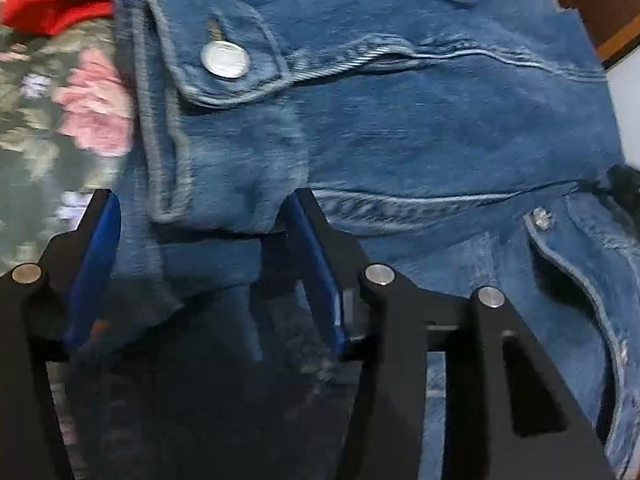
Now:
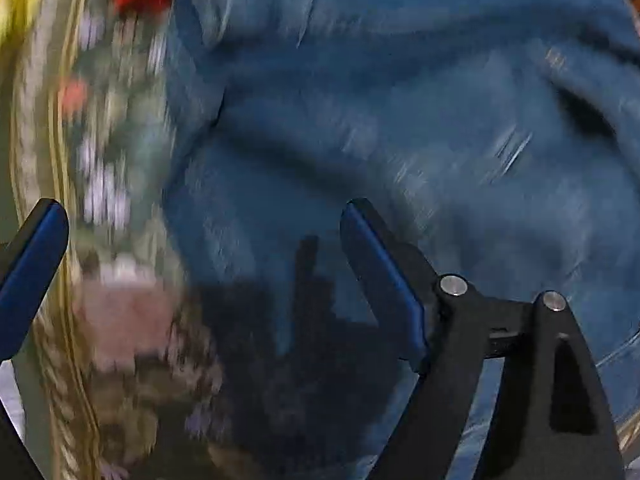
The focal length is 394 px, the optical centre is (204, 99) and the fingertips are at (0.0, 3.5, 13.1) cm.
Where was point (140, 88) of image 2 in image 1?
[10, 115]
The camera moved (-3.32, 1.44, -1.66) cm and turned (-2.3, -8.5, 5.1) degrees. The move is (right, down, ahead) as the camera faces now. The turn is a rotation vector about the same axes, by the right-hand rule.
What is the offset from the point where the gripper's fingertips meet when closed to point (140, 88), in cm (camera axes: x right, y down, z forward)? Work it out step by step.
Same point in image 1: (10, 115)
Lens distortion: too large to triangulate
Estimated depth ≈ 20.4 cm
Right of the camera = (x − centre x) × depth / focal length = (140 − 204) × 20.4 / 394 = -3.3 cm
Down from the camera = (y − centre y) × depth / focal length = (88 − 99) × 20.4 / 394 = -0.6 cm
From the fingertips = (right, down, depth) − fingertips = (-3.3, -0.6, 20.4) − (0.0, 3.5, 13.1) = (-3.3, -4.1, 7.3) cm
Between the fingers? no
